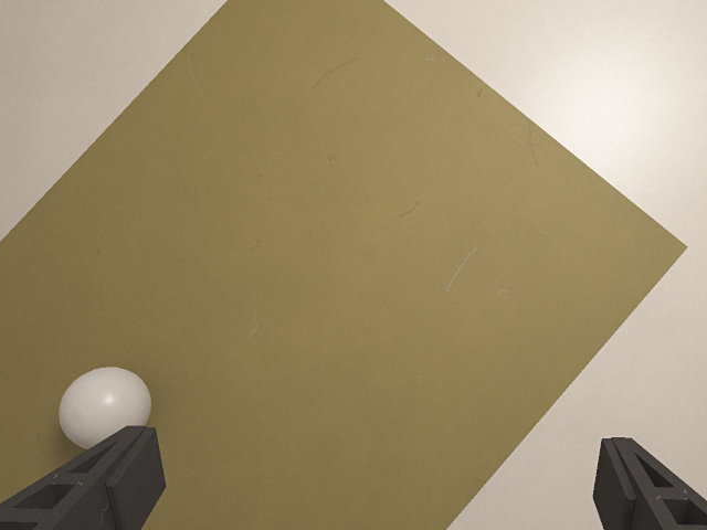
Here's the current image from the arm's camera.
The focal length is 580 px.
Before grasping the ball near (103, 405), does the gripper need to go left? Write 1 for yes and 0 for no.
1
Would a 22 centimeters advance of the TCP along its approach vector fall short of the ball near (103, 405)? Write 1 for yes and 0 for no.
0
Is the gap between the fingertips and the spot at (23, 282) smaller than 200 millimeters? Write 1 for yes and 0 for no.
0
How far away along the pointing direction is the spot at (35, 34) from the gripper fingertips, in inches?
Approximately 10.0 inches
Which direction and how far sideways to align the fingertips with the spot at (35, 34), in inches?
8.5 inches to the left
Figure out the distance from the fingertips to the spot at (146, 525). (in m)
Approximately 0.232 meters
